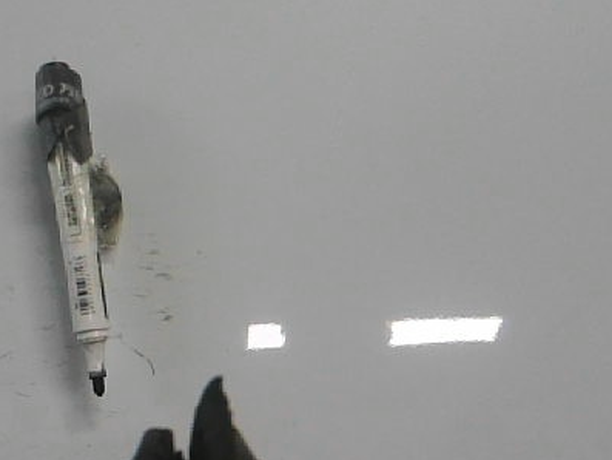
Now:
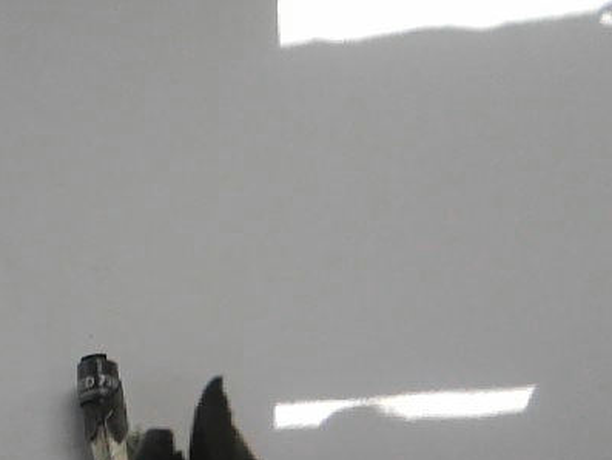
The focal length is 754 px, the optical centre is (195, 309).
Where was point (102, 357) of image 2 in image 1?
[64, 65]
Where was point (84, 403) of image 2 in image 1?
[42, 117]
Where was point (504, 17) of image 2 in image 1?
out of view
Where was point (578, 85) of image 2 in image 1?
out of view
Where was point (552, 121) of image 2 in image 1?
out of view
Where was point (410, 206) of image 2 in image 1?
out of view
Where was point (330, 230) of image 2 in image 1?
out of view
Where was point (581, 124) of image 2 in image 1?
out of view
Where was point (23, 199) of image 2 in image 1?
out of view
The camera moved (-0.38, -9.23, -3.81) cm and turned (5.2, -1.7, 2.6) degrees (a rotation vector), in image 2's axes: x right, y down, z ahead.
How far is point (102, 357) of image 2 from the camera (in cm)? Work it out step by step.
In image 1: (64, 65)
Lens distortion: small
Without the rotation = (64, 65) rotated by (-5.2, 1.7, -2.6) degrees = (81, 145)
Parallax in y = 145 − 357 = -212 px
Pixels from centre = 145 − 309 = -164 px
Depth = (focal length × move down − pixels from centre × move ahead) ÷ parallax = (754 × (-9.23) − (-164) × (-3.81)) ÷ (-212) = (-6959.42 − 624.84) ÷ (-212) = -7584.26 ÷ (-212) = 35.8 cm
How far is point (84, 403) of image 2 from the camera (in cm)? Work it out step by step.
In image 1: (42, 117)
Lens distortion: small
Without the rotation = (42, 117) rotated by (-5.2, 1.7, -2.6) degrees = (61, 196)
Parallax in y = 196 − 403 = -207 px
Pixels from centre = 196 − 309 = -113 px
Depth = (focal length × move down − pixels from centre × move ahead) ÷ parallax = (754 × (-9.23) − (-113) × (-3.81)) ÷ (-207) = (-6959.42 − 430.53) ÷ (-207) = -7389.95 ÷ (-207) = 35.7 cm
